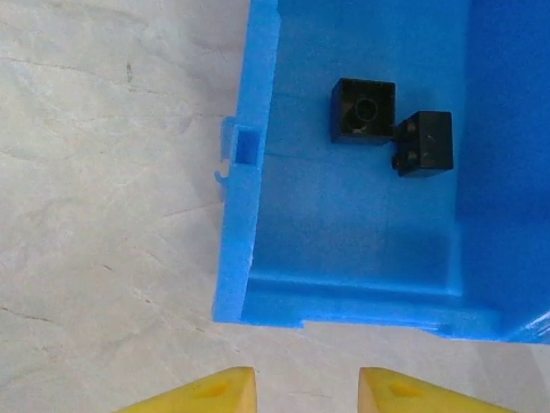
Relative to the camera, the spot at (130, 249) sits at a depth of 0.246 metres.
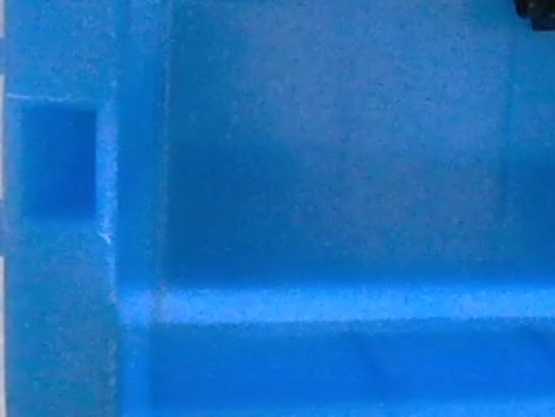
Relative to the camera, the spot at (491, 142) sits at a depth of 0.196 metres.
